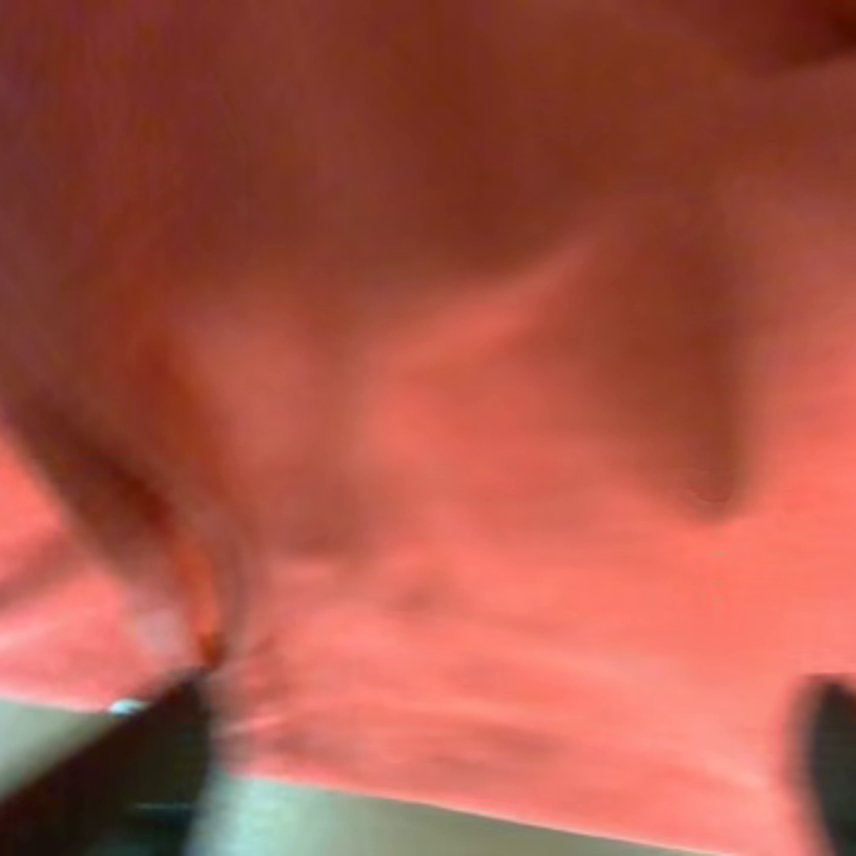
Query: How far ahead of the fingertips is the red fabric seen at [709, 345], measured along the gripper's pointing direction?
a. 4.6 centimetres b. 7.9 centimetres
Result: a
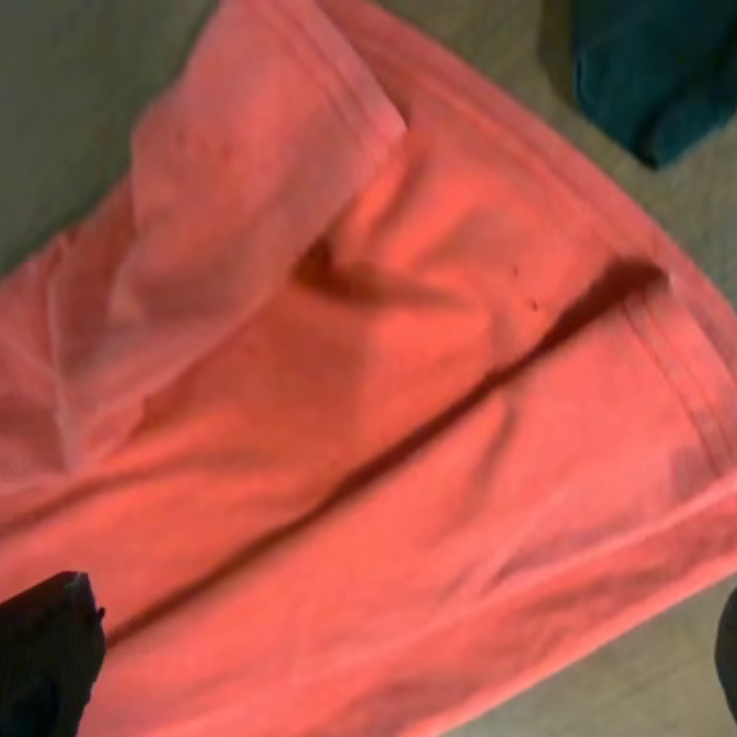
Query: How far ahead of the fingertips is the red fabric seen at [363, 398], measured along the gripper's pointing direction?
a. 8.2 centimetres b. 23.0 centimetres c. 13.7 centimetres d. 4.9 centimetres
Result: c
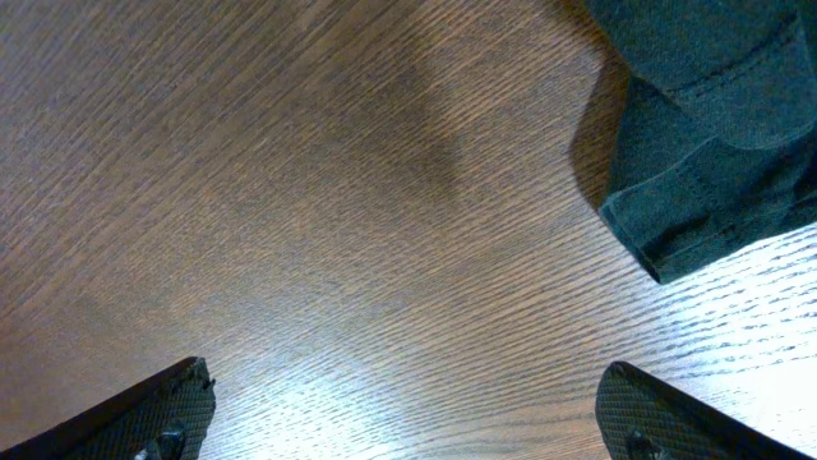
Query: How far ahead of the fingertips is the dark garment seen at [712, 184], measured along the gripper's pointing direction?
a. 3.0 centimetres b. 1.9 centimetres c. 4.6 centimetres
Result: c
